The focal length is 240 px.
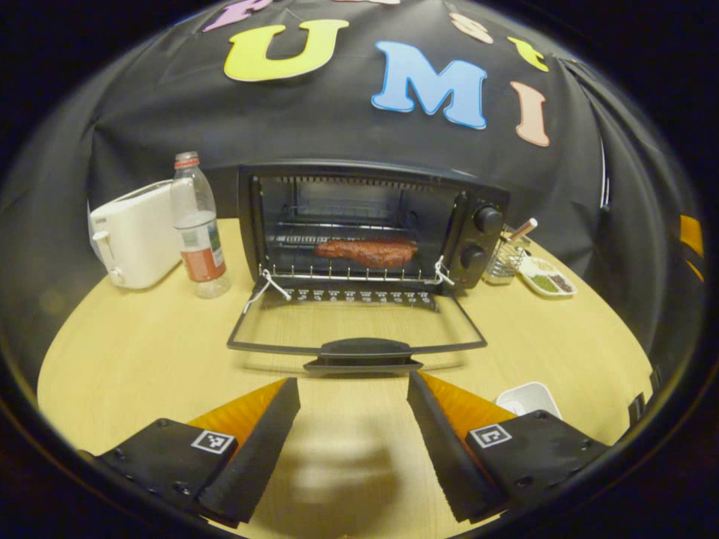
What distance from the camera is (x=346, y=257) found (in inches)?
13.05

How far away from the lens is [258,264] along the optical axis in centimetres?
32.8

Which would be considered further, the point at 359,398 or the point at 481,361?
the point at 481,361

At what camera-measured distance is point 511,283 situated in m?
0.447

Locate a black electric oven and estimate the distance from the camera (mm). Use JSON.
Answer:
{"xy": [479, 224], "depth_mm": 295}

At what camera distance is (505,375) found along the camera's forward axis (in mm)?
244

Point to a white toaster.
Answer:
[135, 236]

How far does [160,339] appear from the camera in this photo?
23.9 centimetres

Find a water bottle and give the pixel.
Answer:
(198, 228)

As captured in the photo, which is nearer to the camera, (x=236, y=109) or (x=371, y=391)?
(x=371, y=391)

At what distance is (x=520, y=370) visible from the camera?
0.250 metres

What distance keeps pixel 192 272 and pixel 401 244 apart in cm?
31.8

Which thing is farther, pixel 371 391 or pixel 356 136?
pixel 356 136

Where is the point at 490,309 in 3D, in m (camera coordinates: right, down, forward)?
(0.229, 0.077, 0.367)

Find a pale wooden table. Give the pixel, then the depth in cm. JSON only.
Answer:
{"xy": [150, 359], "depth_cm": 20.4}

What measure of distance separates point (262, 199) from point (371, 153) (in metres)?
0.420

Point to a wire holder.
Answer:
(505, 260)

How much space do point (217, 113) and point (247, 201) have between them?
0.468 m

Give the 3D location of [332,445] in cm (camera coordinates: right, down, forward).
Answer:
(-2.2, 18.6, 16.5)

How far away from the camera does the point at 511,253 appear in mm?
421

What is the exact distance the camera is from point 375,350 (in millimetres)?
220

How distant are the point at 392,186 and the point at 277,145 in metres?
0.437

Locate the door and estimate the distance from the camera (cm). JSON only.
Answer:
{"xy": [356, 329], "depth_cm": 30.9}
